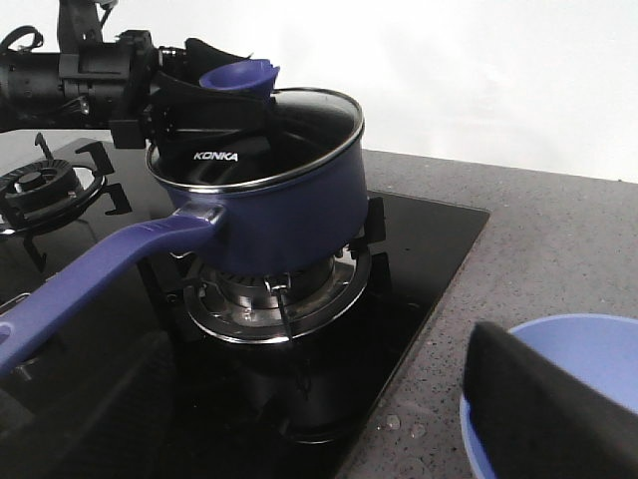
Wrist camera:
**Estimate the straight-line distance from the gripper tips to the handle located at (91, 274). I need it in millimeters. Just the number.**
192

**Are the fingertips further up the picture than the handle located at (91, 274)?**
no

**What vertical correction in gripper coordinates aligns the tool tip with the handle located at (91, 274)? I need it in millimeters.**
down 44

